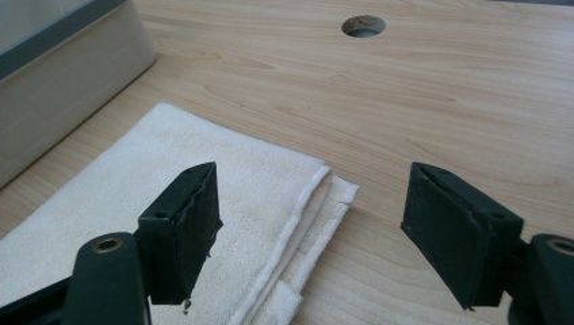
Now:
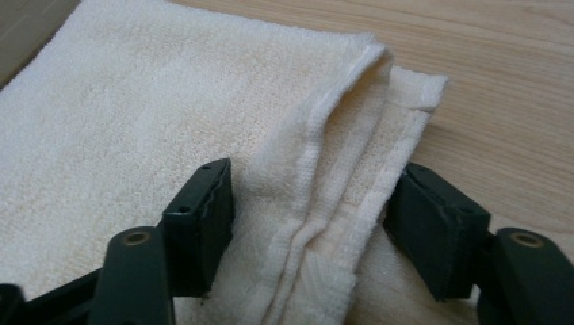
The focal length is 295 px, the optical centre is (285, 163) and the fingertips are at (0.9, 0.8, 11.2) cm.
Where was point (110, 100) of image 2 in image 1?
[164, 178]
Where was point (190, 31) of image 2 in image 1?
[220, 141]
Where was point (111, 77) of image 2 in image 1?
[167, 163]
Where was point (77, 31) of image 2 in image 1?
[149, 131]
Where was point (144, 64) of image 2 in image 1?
[186, 156]
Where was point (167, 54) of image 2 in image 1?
[202, 152]
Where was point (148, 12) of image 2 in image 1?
[196, 126]
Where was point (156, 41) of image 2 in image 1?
[197, 143]
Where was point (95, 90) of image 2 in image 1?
[157, 170]
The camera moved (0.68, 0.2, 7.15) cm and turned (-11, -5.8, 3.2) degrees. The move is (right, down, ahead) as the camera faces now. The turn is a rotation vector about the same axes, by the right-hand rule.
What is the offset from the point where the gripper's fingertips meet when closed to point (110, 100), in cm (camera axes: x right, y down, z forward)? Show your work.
Match in image 1: (164, 178)
Lens distortion: small
Corrected for the turn = (164, 178) rotated by (11, 5.8, -3.2) degrees = (196, 127)
Parallax in x = 196 − 110 = 86 px
Pixels from centre = 196 − 285 = -89 px
Depth = (focal length × move right − pixels from centre × move ahead) ÷ parallax = (295 × 0.68 − (-89) × 7.15) ÷ 86 = (200.6 − (-636.35)) ÷ 86 = 836.95 ÷ 86 = 9.7 cm
Right of the camera = (x − centre x) × depth ÷ focal length = (110 − 285) × 9.7 ÷ 295 = -5.8 cm
Down from the camera = (y − centre y) × depth ÷ focal length = (100 − 163) × 9.7 ÷ 295 = -2.1 cm
Offset = (right, down, depth) − fingertips = (-5.8, -2.1, 9.7) − (0.9, 0.8, 11.2) = (-6.7, -2.9, -1.5) cm
Between the fingers? no
